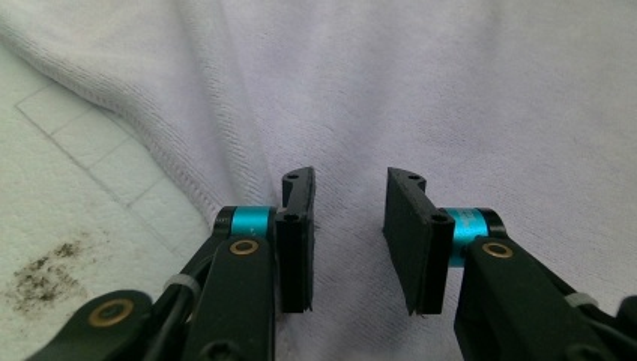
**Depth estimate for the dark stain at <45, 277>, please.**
99 mm

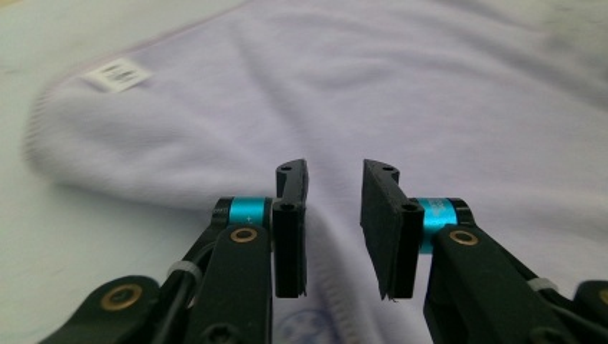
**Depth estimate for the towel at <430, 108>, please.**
188 mm

